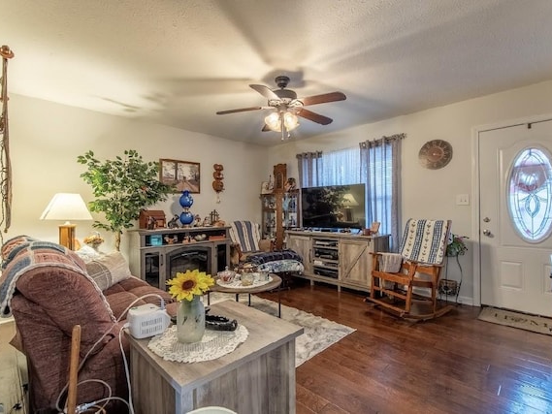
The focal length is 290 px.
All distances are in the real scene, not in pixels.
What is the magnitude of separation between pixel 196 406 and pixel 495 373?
6.88 feet

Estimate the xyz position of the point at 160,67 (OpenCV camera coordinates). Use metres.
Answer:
(-1.00, -1.21, 2.53)

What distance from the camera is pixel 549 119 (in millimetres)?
2844

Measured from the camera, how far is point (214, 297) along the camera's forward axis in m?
3.81

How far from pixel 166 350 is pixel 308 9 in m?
2.01

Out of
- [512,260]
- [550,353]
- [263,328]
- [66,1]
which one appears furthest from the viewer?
[512,260]

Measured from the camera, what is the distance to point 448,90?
3058 millimetres

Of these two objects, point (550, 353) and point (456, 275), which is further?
point (456, 275)

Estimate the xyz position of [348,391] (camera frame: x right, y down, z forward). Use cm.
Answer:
(47, 118, 185)

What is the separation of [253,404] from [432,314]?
2433 millimetres

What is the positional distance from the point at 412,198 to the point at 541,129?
4.75 feet

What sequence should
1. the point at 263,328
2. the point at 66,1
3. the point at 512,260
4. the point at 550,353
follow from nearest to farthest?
the point at 263,328, the point at 66,1, the point at 550,353, the point at 512,260

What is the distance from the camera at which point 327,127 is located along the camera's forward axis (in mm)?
4372

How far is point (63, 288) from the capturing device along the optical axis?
50.3 inches

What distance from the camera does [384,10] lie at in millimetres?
1805

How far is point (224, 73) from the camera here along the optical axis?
2.62 m

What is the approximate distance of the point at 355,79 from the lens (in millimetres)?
2763

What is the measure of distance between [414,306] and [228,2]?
3393 mm

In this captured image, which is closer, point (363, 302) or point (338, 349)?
point (338, 349)

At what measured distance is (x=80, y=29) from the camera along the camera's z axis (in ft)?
6.60

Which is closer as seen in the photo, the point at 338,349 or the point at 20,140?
the point at 338,349

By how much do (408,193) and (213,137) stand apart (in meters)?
3.16

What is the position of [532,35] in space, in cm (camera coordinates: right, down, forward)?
(185, -124, 206)
